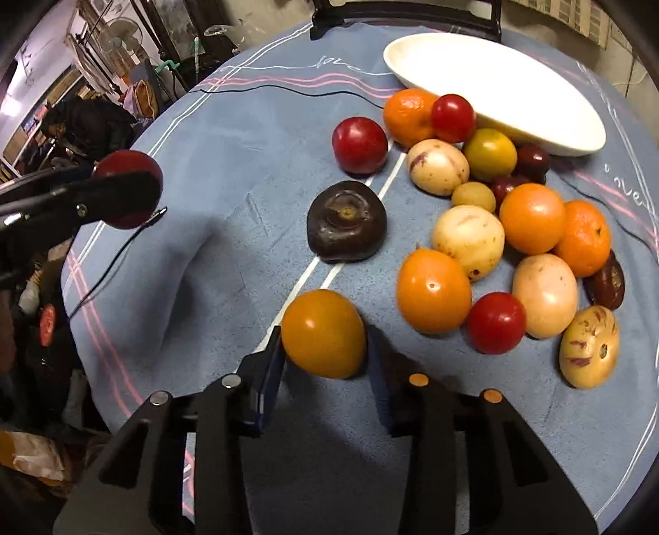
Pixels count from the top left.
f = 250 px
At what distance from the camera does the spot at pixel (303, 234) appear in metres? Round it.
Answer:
Around 0.15 m.
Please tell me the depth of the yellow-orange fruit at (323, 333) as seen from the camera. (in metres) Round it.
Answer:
Around 0.10 m.
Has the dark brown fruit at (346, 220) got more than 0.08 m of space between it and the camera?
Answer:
Yes.
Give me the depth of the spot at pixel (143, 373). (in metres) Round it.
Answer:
Around 0.13 m.
